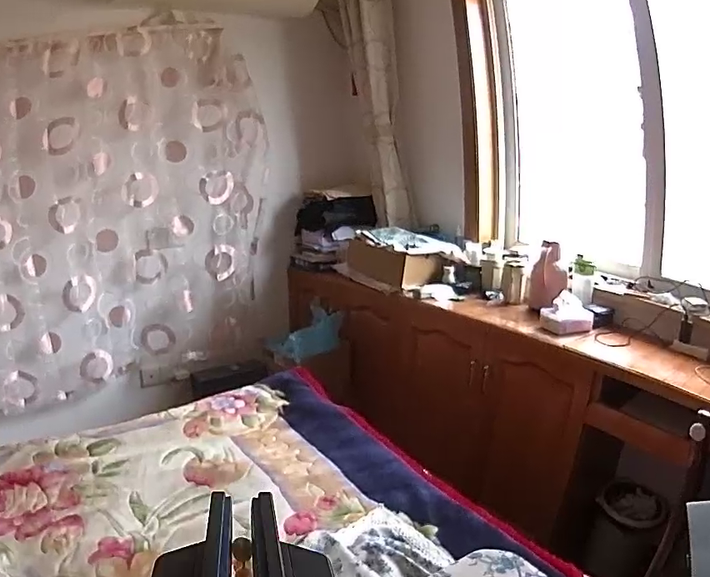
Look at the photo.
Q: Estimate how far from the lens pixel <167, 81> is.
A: approximately 1.92 m
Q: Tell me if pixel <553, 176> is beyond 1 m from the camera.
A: yes
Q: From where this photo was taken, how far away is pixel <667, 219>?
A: approximately 1.55 m
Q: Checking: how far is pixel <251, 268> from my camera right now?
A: approximately 2.30 m
